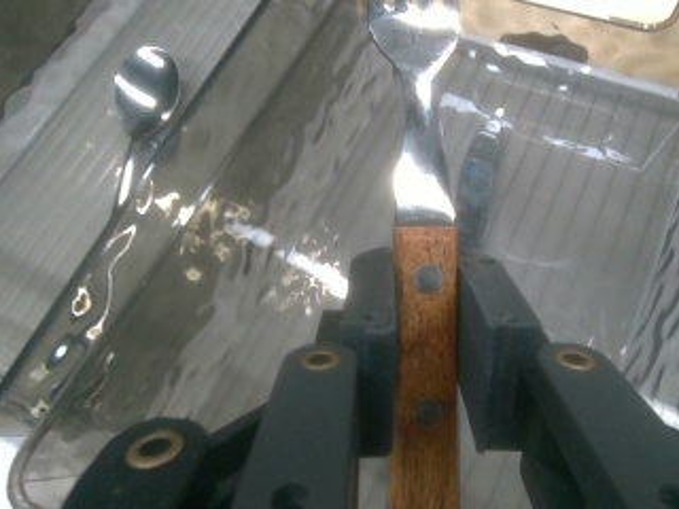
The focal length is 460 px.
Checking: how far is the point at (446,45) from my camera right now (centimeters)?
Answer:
around 9.4 cm
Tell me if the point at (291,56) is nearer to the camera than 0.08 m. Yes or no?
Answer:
no
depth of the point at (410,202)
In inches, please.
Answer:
around 3.6 in
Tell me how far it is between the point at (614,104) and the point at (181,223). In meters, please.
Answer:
around 0.210 m
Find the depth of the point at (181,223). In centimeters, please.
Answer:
around 15.3 cm
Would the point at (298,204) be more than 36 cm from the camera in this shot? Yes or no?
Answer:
no
